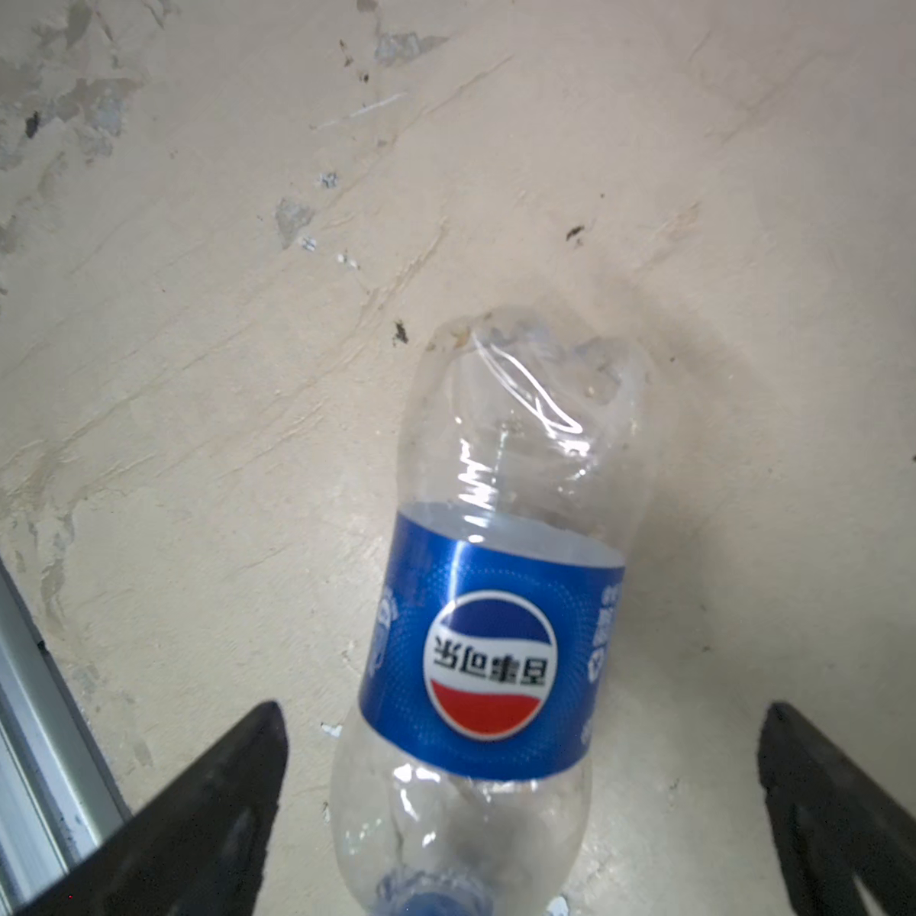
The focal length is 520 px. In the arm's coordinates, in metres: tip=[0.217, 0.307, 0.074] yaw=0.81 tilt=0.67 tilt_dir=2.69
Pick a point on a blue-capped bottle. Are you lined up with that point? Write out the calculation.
Blue-capped bottle: at (463, 787)
Where the gripper would land if it went straight down: (524, 737)
Gap right in the picture ≈ -0.012 m
Gap up in the picture ≈ -0.009 m
Picture right, in the arm's axes = (cos(yaw), sin(yaw)) = (cos(0.81), sin(0.81)) = (0.689, 0.724)
Picture up, in the arm's axes = (-sin(yaw), cos(yaw)) = (-0.724, 0.689)
Move = gap right · picture right + gap up · picture up = -0.012 · (0.689, 0.724) + (-0.009) · (-0.724, 0.689) = (-0.002, -0.015) m
Target = tip + move = (0.217, 0.307) + (-0.002, -0.015) = (0.215, 0.292) m
Distance to move = √((-0.002)² + (-0.015)²) = 0.015 m
Lined up (within 0.02 m)? 0.015 < 0.02, so yes
